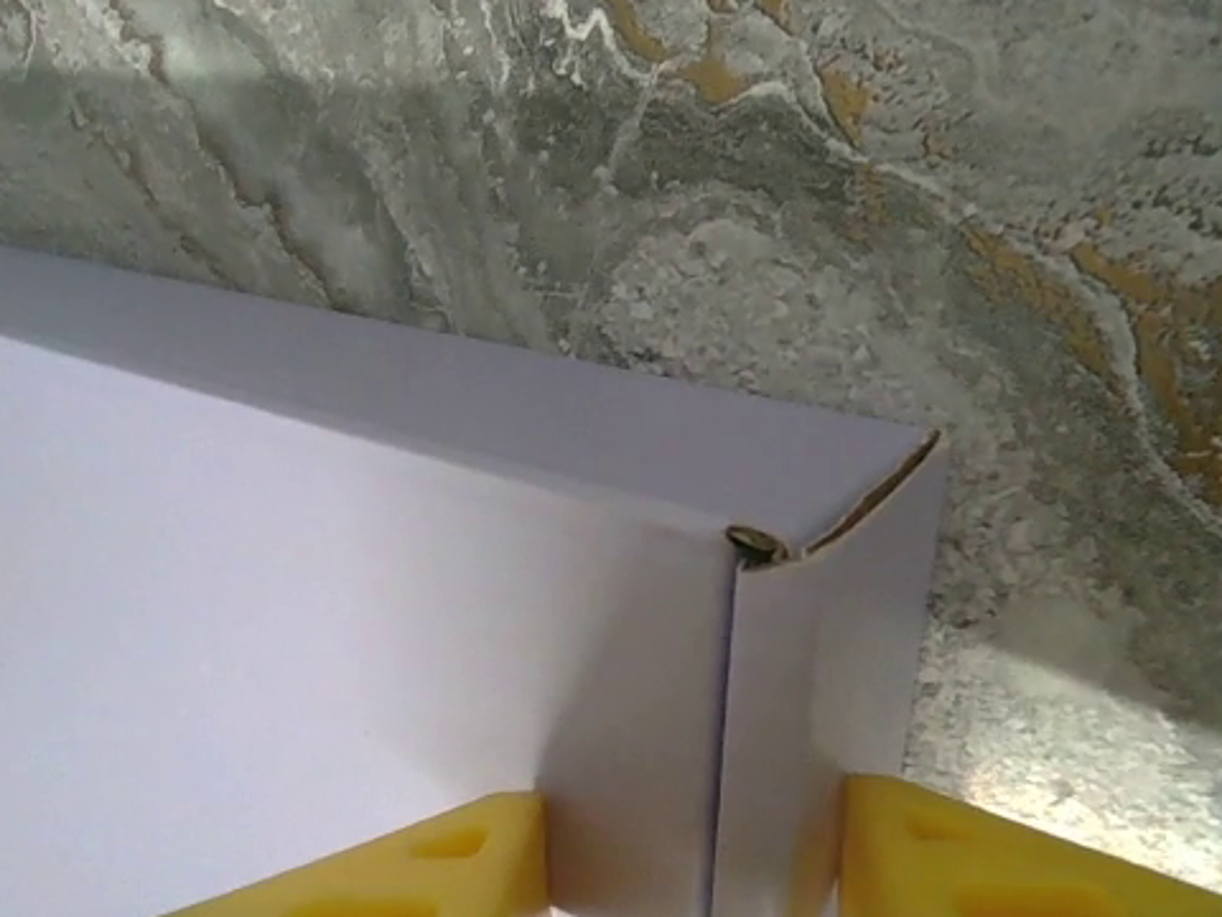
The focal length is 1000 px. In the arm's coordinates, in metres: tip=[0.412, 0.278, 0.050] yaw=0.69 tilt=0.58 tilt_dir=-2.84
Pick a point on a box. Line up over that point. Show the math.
Box: pixel (250, 559)
Spot straight below the gripper: (694, 833)
Gap right in the image ~ -0.046 m
Gap up in the image ~ 0.023 m
Image right, in the arm's axes = (cos(yaw), sin(yaw)) = (cos(0.69), sin(0.69)) = (0.771, 0.637)
Image up, in the arm's axes = (-sin(yaw), cos(yaw)) = (-0.637, 0.771)
Move = gap right * image right + gap up * image up = -0.046 * (0.771, 0.637) + 0.023 * (-0.637, 0.771) = (-0.050, -0.012) m
Target = tip + move = (0.412, 0.278) + (-0.050, -0.012) = (0.362, 0.266) m
Length of the move = sqrt((-0.050)**2 + (-0.012)**2) = 0.051 m
Lined up to begin with (within 0.02 m)? 0.051 >= 0.02, so no
